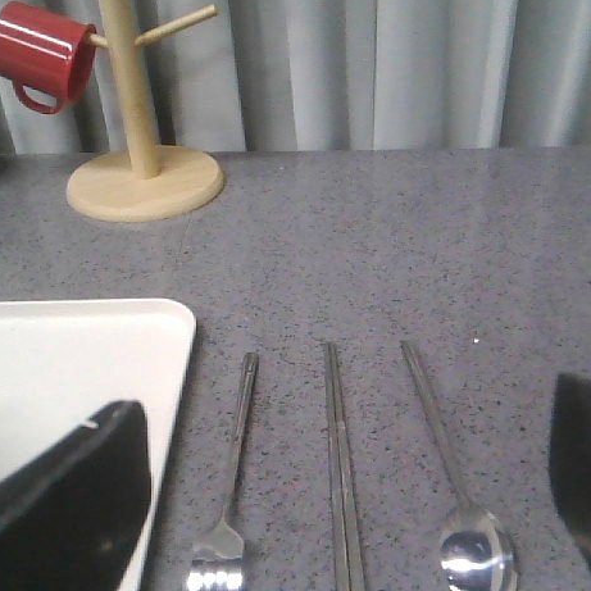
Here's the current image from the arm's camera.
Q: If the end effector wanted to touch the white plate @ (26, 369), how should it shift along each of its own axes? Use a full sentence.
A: The fingertips will meet the white plate @ (26, 369) after a gripper-frame move of 21.0cm to the left, 13.6cm down and 26.5cm forward.
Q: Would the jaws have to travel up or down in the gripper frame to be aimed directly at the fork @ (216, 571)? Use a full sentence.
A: In the gripper's own frame, the vertical direction toward the fork @ (216, 571) is down.
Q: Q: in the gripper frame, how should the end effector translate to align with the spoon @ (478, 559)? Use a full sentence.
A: Pointing the fingers straight at the spoon @ (478, 559) calls for a shift of 6.2cm to the right and 17.1cm down.
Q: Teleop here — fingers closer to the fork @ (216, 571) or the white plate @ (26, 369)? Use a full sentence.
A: When the fork @ (216, 571) and the white plate are compared by distance to the fingertips, the closer is the fork.
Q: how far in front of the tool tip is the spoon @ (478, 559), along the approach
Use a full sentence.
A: Moving straight along its axis, the tool tip reaches the level of the spoon @ (478, 559) after 14.3cm.
